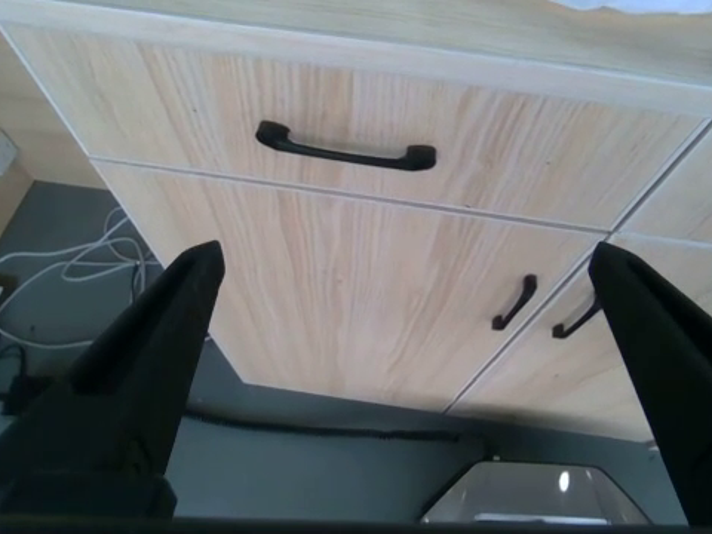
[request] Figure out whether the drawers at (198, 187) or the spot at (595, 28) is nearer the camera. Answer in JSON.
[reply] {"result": "spot at (595, 28)"}
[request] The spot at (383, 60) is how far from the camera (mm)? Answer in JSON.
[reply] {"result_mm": 292}
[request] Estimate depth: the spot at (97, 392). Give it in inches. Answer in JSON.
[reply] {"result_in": 3.2}
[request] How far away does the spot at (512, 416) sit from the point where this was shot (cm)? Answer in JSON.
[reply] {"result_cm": 97.3}
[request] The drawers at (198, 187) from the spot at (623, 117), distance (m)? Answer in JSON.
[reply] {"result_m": 0.334}
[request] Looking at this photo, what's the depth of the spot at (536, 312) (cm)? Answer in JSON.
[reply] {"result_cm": 55.3}
